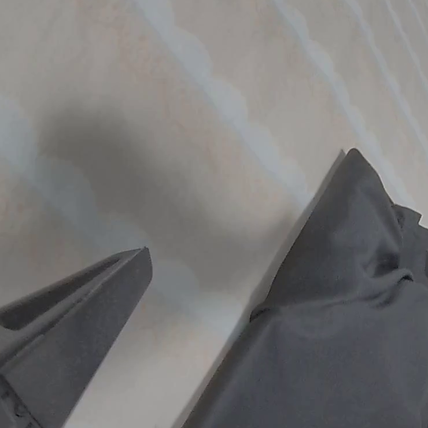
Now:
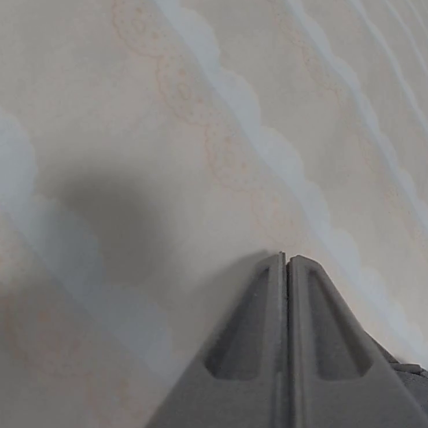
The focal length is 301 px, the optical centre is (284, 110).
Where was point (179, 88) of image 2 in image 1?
[267, 16]
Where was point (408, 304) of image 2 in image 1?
[395, 163]
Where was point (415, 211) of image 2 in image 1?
[399, 103]
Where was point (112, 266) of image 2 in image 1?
[251, 113]
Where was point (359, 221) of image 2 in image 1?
[364, 102]
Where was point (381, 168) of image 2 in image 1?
[376, 70]
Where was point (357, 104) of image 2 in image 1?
[360, 27]
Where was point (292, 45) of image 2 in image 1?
out of view
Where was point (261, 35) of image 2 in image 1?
out of view
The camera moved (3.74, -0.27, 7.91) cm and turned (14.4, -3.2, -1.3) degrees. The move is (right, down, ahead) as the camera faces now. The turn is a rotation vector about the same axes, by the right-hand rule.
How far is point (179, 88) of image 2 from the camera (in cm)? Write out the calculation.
Same point in image 1: (267, 16)
Lens distortion: small
With the camera's turn undone = (267, 16) rotated by (-14.4, 3.2, 1.3) degrees = (285, 94)
Parallax in x = 285 - 179 = 106 px
Pixels from centre = 285 - 284 = 1 px
Depth = (focal length * move right - pixels from centre * move ahead) / parallax = (301 * 3.74 - 1 * 7.91) / 106 = (1125.74 - 7.91) / 106 = 1117.83 / 106 = 10.5 cm
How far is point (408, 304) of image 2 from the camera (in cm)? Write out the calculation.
Same point in image 1: (395, 163)
Lens distortion: too large to triangulate
Depth ~ 14.8 cm
